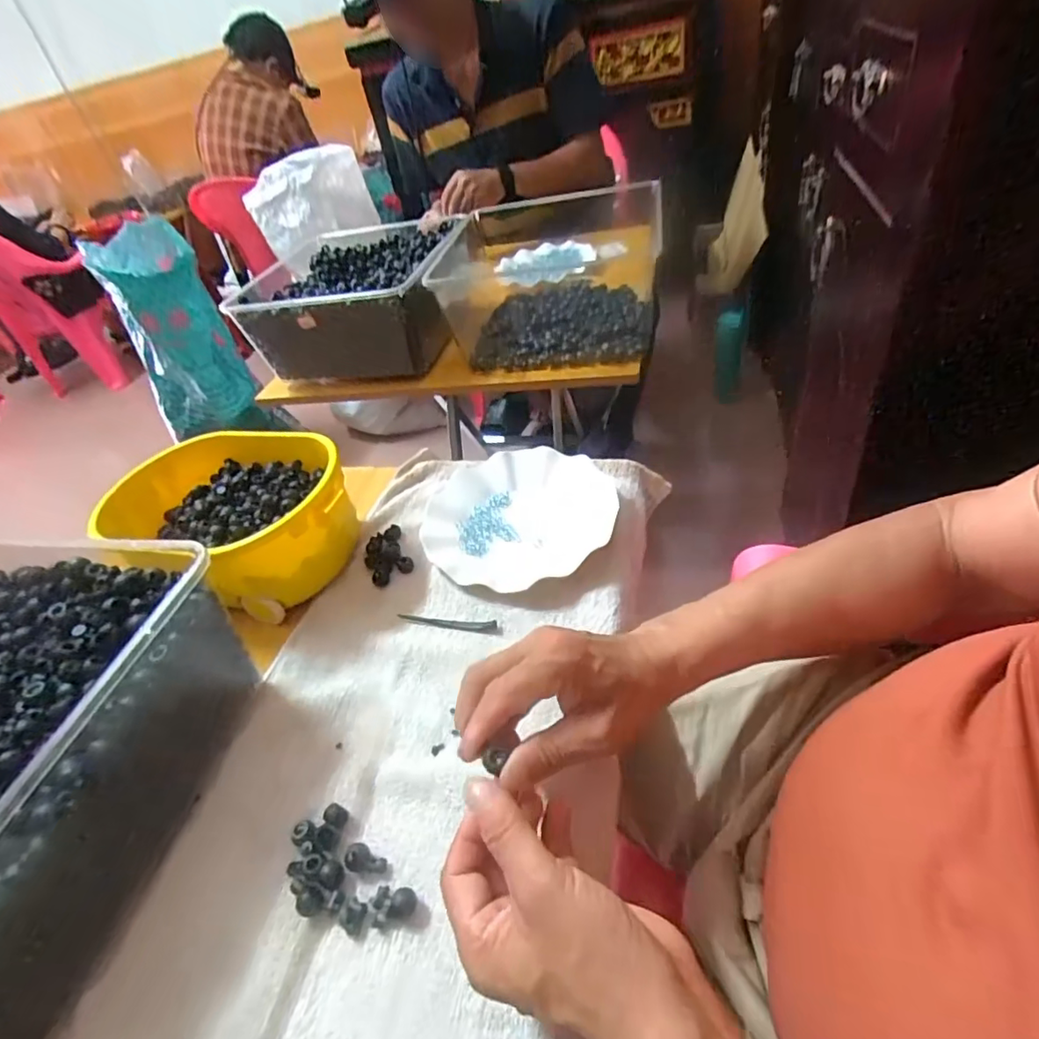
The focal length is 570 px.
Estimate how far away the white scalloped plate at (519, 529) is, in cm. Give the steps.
Edge pixels: (419, 523), (616, 523)
Actual size ≈ 19.1 cm
Size in the image = 616 − 419 = 197 px
Depth = focal length × actual size / size in the image = 570 × 19.1 / 197 = 55.3 cm
